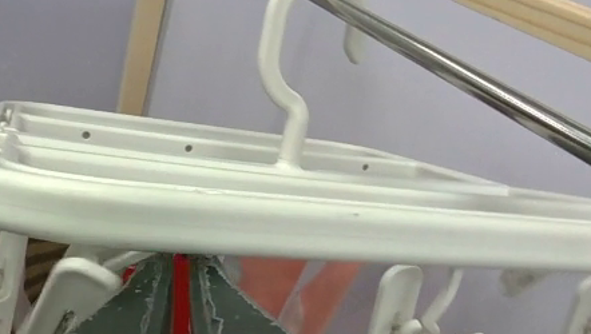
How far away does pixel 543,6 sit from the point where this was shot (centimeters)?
roughly 23.0 cm
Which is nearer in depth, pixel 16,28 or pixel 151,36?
pixel 151,36
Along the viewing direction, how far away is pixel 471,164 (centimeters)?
roughly 56.1 cm
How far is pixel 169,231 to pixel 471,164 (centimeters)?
roughly 47.1 cm
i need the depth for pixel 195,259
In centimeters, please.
roughly 12.5 cm
